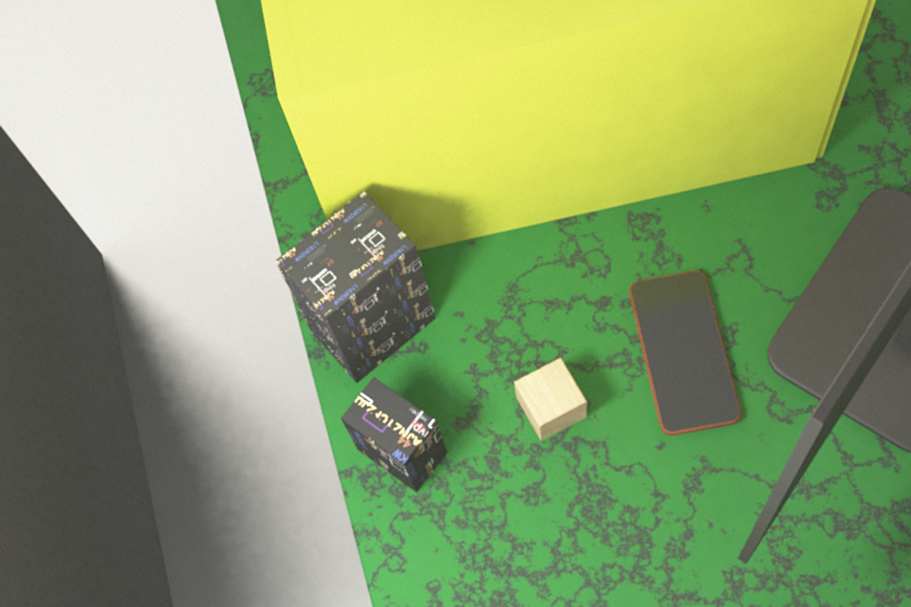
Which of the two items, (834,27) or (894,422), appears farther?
(894,422)

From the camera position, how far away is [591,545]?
1187 mm

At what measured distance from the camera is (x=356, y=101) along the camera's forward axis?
1.047 metres

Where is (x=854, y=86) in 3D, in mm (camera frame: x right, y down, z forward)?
(391, -212, 1335)

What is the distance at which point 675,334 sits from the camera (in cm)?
124.5

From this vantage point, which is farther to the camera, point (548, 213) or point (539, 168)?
point (548, 213)

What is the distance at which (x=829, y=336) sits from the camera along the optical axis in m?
1.230

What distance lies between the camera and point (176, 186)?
6.963 ft

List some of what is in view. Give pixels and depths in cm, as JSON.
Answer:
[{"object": "box", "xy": [359, 285], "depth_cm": 111.6}]

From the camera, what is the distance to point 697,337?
1.242 meters

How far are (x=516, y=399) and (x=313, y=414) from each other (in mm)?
766

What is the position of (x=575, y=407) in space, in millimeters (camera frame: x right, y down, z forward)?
(105, 91, 1188)

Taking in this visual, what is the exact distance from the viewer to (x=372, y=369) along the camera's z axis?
1262mm

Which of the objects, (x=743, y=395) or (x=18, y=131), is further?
(x=18, y=131)

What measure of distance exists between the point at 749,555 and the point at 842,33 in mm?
424

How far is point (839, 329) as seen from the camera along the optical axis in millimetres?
1232

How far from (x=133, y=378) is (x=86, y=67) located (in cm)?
55.4

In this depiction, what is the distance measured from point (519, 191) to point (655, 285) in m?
0.155
